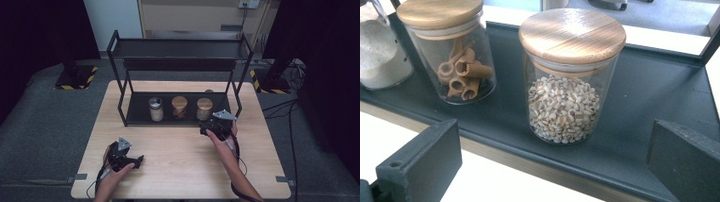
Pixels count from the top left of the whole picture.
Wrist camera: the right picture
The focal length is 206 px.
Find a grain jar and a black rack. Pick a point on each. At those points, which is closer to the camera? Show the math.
Grain jar: pixel (573, 78), depth ≈ 12.2 cm
Black rack: pixel (656, 89), depth ≈ 20.8 cm
Depths: 12.2 < 20.8
Closer: grain jar
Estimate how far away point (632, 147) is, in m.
0.164
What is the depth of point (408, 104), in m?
0.199
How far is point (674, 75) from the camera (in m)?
0.222
